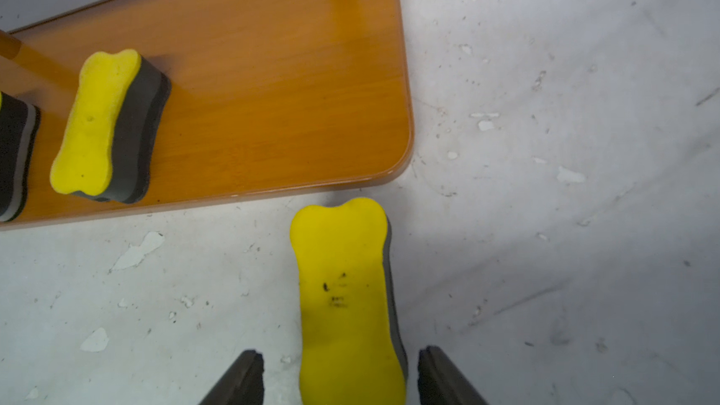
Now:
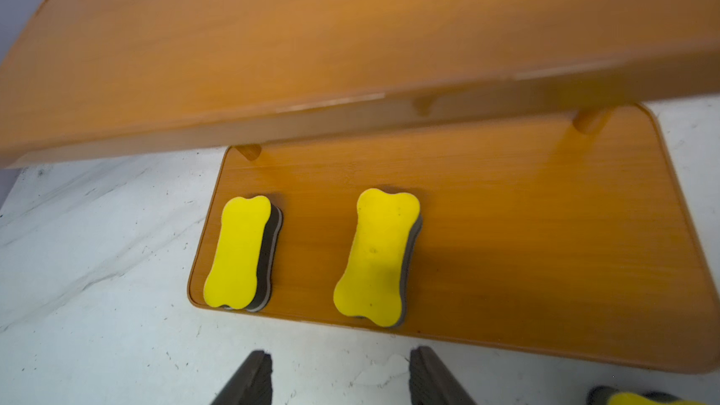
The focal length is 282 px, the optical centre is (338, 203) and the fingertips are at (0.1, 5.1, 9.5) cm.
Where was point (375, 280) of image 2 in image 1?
[89, 149]
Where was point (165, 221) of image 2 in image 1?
out of view
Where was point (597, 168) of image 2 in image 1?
out of view
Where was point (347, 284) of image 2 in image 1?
[62, 160]
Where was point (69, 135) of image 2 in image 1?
out of view
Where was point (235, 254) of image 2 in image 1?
out of view
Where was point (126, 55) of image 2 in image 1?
out of view
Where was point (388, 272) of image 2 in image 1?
[100, 137]
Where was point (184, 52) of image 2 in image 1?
out of view
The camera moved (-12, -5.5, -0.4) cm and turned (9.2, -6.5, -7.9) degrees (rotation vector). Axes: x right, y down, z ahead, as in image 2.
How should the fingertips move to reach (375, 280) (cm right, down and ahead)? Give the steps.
Same point in image 1: (89, 149)
Lens distortion: small
Corrected for the turn = (89, 149) rotated by (-9.2, 6.5, 7.9) degrees = (152, 169)
Shift in x = 152 - 375 = -223 px
Pixels from centre = 152 - 338 = -186 px
Depth = (focal length × move right - pixels from centre × move ahead) / shift = (282 × (-12) - (-186) × (-0.4)) / (-223) = (-3384 - 74.4) / (-223) = -3458.4 / (-223) = 15.5 cm
Right of the camera ≈ 2.1 cm
Down from the camera ≈ 4.0 cm
From the fingertips = (right, down, depth) - fingertips = (2.1, 4.0, 15.5) - (0.1, 5.1, 9.5) = (2.0, -1.1, 6.0) cm
If I closed now, would that point be between the fingertips? no
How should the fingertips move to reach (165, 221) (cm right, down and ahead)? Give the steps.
Same point in image 1: out of view, so can't triangulate
Depth by eye ≈ 26.2 cm
Right of the camera = (x - centre x) × depth / focal length = (165 - 338) × 26.2 / 282 = -16.1 cm
Down from the camera = (y - centre y) × depth / focal length = (221 - 203) × 26.2 / 282 = 1.7 cm
From the fingertips = (right, down, depth) - fingertips = (-16.1, 1.7, 26.2) - (0.1, 5.1, 9.5) = (-16.2, -3.4, 16.7) cm
If I closed now, would that point be between the fingertips? no
